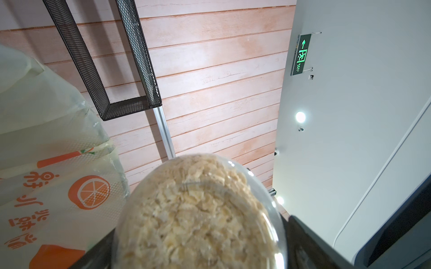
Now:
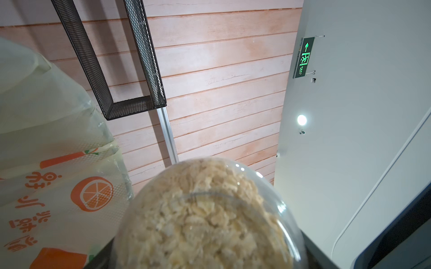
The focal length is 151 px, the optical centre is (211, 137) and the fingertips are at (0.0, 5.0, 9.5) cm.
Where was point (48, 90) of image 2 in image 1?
[41, 92]
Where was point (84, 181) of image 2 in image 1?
[80, 180]
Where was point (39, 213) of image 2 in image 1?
[37, 212]
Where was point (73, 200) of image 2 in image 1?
[71, 199]
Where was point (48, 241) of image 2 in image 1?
[47, 238]
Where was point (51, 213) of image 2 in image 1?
[50, 212]
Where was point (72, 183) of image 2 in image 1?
[69, 182]
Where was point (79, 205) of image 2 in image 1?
[76, 203]
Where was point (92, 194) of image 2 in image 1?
[89, 193]
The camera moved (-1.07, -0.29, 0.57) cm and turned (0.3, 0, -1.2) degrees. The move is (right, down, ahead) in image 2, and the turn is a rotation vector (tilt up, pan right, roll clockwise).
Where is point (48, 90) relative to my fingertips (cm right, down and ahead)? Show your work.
In image 1: (41, 92)
Lens distortion: small
Without the rotation = (41, 92) rotated by (-0.3, 0, 1.2) degrees = (42, 89)
Shift in x = 42 - 48 = -6 px, too small to triangulate
Depth ≈ 13.4 cm
Right of the camera ≈ -14.6 cm
Down from the camera ≈ -3.9 cm
From the fingertips = (right, down, depth) - fingertips = (-14.6, -3.9, 13.4) - (0.0, 5.0, 9.5) = (-14.6, -8.9, 3.9) cm
Between the fingers? no
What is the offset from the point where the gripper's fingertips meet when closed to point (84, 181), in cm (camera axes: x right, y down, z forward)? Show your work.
In image 1: (80, 180)
Lens distortion: small
Without the rotation = (80, 180) rotated by (-0.3, 0, 1.2) degrees = (79, 178)
Shift in x = 79 - 84 = -5 px, too small to triangulate
Depth ≈ 21.2 cm
Right of the camera ≈ -17.9 cm
Down from the camera ≈ 5.8 cm
From the fingertips = (right, down, depth) - fingertips = (-17.9, 5.8, 21.2) - (0.0, 5.0, 9.5) = (-17.9, 0.8, 11.7) cm
Between the fingers? no
